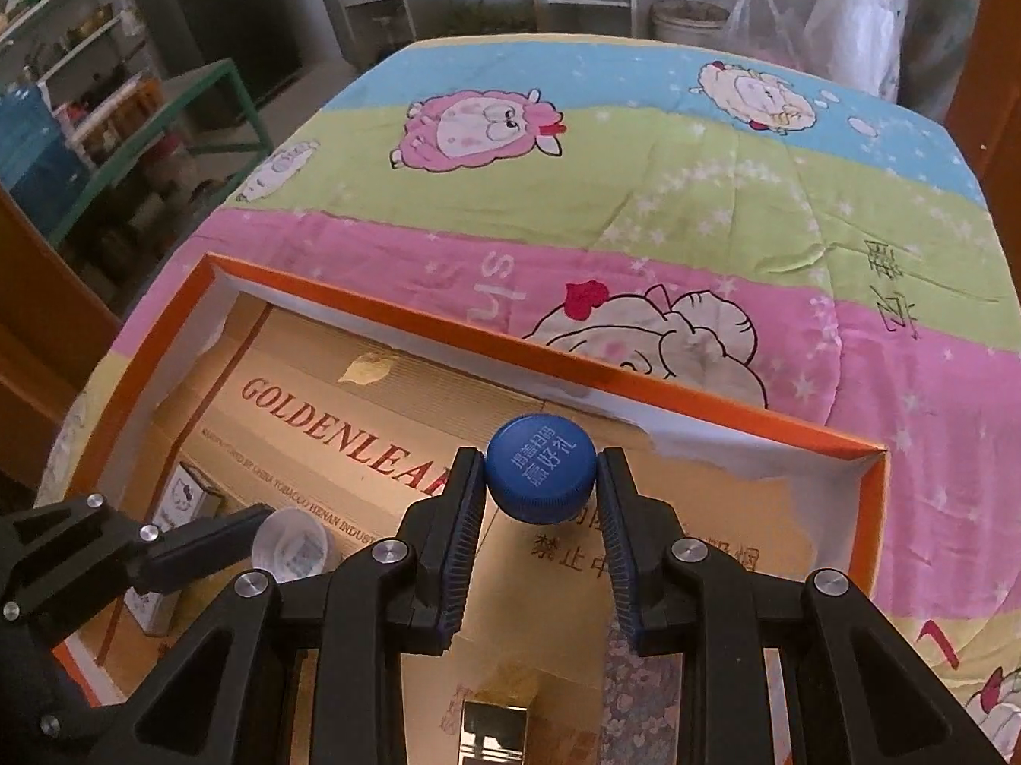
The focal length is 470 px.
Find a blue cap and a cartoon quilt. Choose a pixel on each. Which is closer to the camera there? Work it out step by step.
Blue cap: at (542, 466), depth ≈ 11.5 cm
Cartoon quilt: at (705, 200), depth ≈ 21.7 cm
Depths: 11.5 < 21.7
Closer: blue cap
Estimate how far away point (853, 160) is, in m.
0.23
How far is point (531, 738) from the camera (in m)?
0.10
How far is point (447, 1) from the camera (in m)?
1.46
